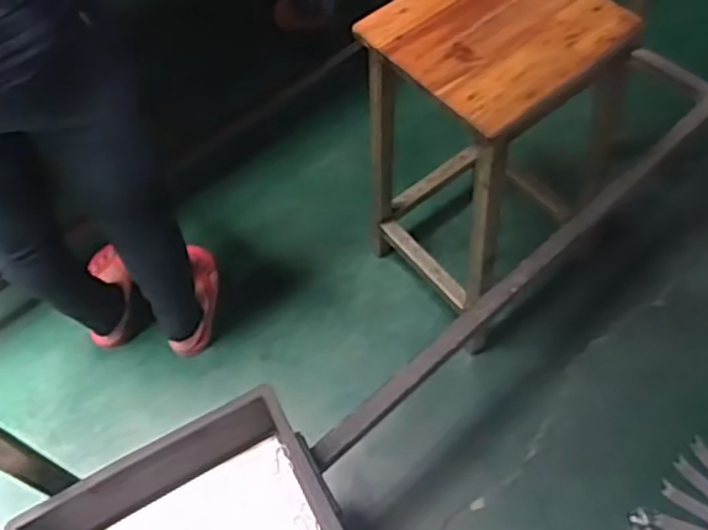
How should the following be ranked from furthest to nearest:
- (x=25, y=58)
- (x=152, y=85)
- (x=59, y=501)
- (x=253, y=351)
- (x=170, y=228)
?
(x=152, y=85)
(x=253, y=351)
(x=170, y=228)
(x=59, y=501)
(x=25, y=58)

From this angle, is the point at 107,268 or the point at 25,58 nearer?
the point at 25,58

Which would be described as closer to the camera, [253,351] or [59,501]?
[59,501]

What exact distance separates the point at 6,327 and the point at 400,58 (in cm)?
106.2

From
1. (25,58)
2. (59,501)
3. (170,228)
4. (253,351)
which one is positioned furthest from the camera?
(253,351)

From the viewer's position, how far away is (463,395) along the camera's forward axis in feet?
4.458

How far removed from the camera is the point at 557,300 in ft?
4.556

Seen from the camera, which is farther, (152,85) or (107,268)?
(152,85)

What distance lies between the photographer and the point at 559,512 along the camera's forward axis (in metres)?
1.270

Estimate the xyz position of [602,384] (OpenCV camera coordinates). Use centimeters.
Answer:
(45.6, 21.3, 135.3)

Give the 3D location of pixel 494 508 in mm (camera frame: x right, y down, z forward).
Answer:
(241, 409, 1284)

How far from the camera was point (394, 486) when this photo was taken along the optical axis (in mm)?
1293

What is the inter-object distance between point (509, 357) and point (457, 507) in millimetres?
281

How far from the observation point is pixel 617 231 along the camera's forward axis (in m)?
1.394

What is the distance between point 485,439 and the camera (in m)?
1.334

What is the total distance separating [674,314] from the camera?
1.436 meters

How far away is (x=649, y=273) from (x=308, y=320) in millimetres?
668

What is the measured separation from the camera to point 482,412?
4.425ft

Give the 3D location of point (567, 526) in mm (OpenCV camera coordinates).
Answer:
(357, 431, 1258)

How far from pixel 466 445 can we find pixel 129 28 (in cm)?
161.2

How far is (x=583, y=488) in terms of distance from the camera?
128.7 centimetres

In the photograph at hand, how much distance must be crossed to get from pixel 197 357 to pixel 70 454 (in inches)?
11.16

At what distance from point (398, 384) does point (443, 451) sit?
349 mm
